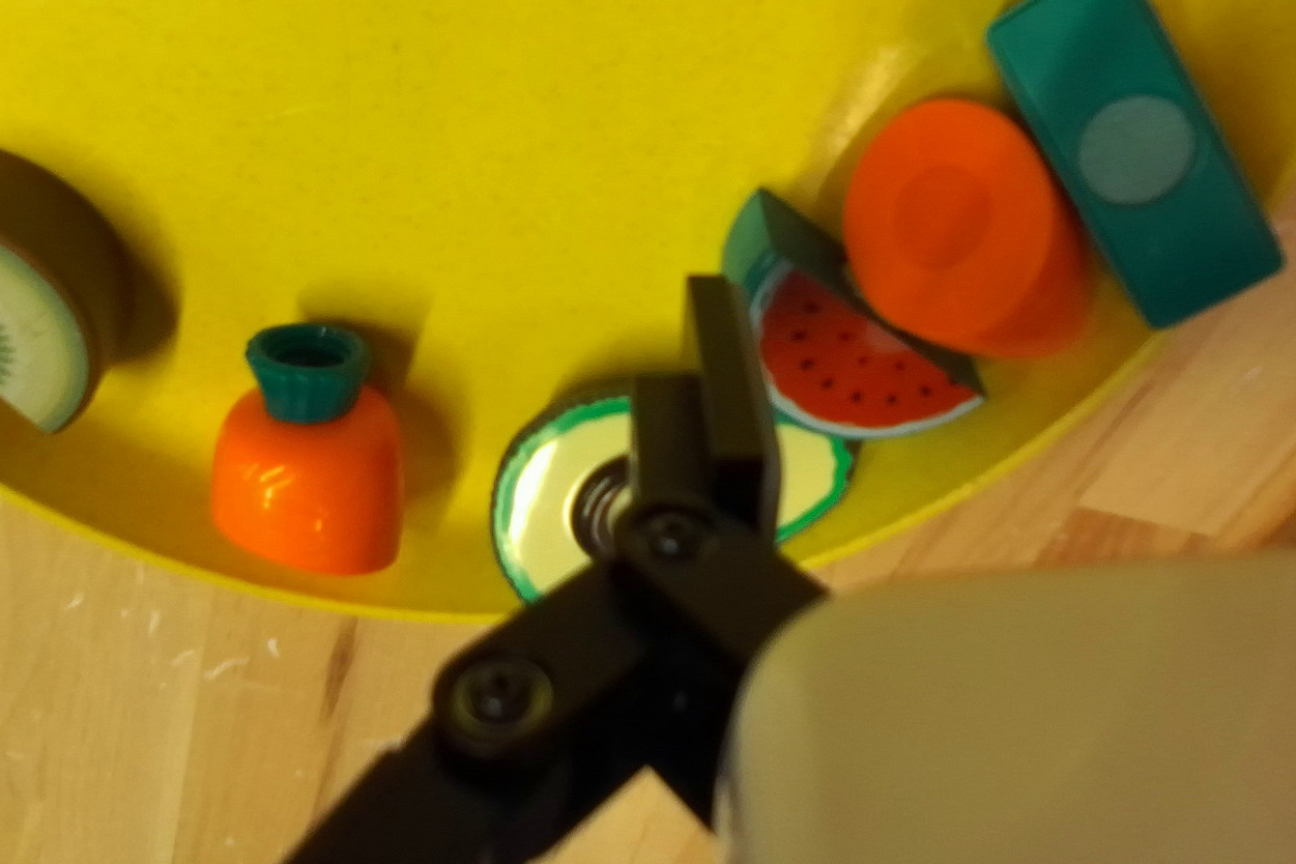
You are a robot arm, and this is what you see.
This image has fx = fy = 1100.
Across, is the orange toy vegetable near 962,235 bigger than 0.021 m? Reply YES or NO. YES
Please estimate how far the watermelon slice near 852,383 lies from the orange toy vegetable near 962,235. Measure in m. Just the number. 0.033
